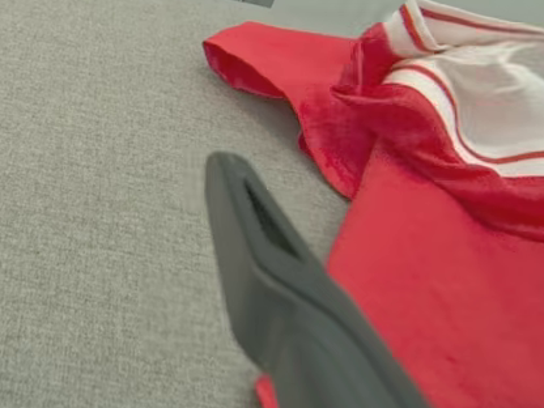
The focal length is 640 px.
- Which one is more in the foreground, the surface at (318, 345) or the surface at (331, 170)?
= surface at (318, 345)
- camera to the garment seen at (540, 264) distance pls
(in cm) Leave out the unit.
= 30.5
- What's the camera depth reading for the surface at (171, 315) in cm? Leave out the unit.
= 23.3
